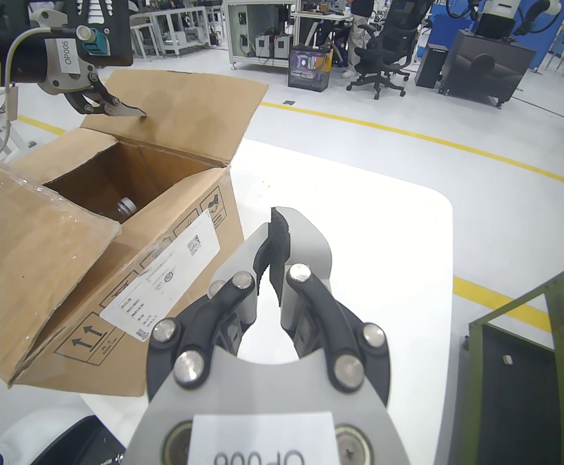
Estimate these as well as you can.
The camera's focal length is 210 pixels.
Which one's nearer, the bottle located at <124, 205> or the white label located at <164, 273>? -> The white label is the nearer one.
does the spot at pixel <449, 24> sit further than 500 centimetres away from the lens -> nope
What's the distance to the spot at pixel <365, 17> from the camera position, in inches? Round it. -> About 97 inches from the camera.
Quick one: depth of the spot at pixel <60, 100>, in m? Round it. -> Somewhere near 2.68 metres.
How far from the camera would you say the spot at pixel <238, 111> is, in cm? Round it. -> 25 centimetres, roughly.
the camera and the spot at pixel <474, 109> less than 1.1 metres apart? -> nope
